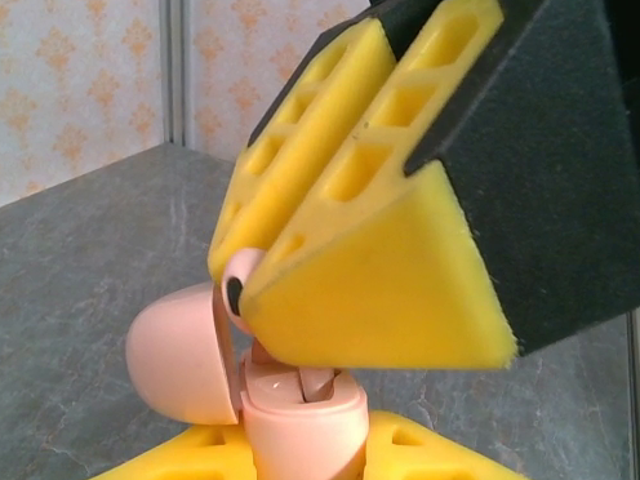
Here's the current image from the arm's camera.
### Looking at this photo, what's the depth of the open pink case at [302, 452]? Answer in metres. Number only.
0.071

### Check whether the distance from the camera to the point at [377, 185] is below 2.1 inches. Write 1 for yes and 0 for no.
0

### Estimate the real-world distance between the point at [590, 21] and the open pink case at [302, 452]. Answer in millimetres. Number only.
68

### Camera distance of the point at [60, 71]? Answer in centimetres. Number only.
65.6

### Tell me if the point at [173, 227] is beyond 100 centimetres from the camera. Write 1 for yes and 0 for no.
0

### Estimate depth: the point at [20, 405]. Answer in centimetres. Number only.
36.7

